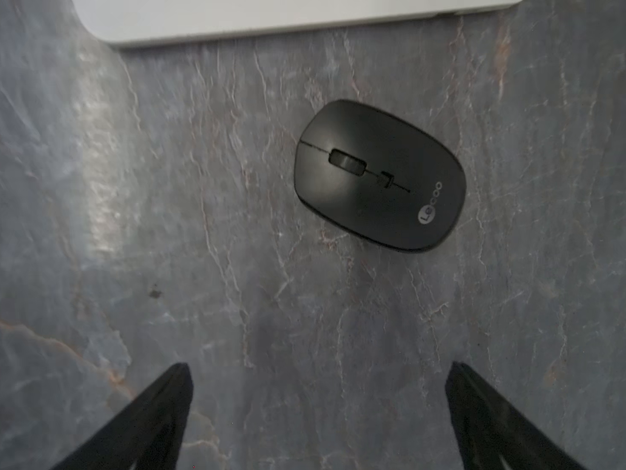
Which way should I jog the tool to line it up with the mouse, left or right?
A) left
B) right
B
Determine the vertical component, in the gripper camera image, of the mouse's offset from the gripper's pointing line.
A) 0.036 m down
B) 0.036 m up
B
How far must I push the gripper forward so the fingertips line up with the mouse?
A) 0.087 m
B) 0.058 m
A
